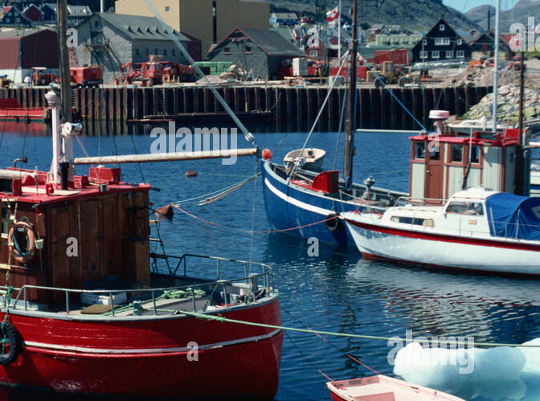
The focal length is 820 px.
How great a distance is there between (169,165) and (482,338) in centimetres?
4151

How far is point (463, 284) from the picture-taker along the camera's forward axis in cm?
3097

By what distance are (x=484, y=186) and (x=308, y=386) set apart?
1812 cm

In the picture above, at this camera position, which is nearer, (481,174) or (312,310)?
(312,310)

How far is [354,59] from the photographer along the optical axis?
37908mm

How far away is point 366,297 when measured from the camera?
28.8 m

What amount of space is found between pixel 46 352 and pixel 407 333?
36.9 ft

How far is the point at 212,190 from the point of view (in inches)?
1967

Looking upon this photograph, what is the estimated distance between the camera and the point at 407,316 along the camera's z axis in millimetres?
26542

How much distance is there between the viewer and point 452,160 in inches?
1410

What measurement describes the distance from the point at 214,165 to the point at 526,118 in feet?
107

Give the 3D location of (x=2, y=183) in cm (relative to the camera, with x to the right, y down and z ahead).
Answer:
(-618, -39, 1861)

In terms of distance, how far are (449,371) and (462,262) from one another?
1255 centimetres

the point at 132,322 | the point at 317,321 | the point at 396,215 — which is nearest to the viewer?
the point at 132,322

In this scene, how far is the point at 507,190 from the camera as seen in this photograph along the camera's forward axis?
35.9 m

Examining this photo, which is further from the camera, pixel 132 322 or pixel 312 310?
pixel 312 310

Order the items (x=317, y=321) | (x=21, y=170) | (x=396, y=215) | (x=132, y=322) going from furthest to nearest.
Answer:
(x=396, y=215) → (x=317, y=321) → (x=21, y=170) → (x=132, y=322)

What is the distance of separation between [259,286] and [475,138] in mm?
19200

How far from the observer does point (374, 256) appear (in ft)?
112

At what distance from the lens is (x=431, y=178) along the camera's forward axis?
36.1m

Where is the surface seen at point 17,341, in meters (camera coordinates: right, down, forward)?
(-5.58, 3.12, 17.87)

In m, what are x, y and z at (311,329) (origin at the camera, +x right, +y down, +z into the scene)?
(1.20, 3.81, 24.74)

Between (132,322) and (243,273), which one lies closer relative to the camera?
(132,322)
